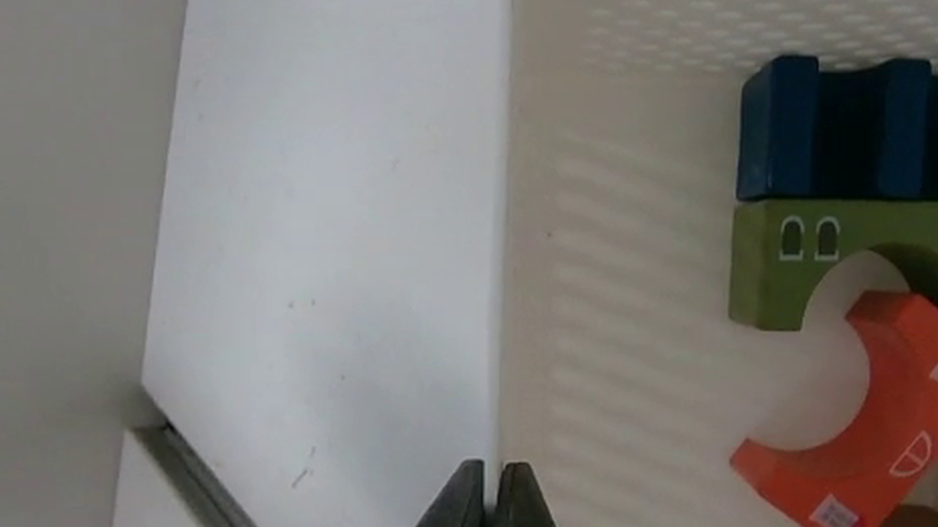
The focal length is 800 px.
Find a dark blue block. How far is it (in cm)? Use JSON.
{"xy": [781, 97], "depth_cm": 18.5}
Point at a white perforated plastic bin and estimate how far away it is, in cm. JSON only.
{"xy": [645, 17], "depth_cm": 16.2}
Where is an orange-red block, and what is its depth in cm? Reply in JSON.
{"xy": [934, 372], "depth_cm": 19.5}
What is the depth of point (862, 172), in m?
0.20
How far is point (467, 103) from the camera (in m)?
0.37
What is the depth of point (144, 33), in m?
0.58
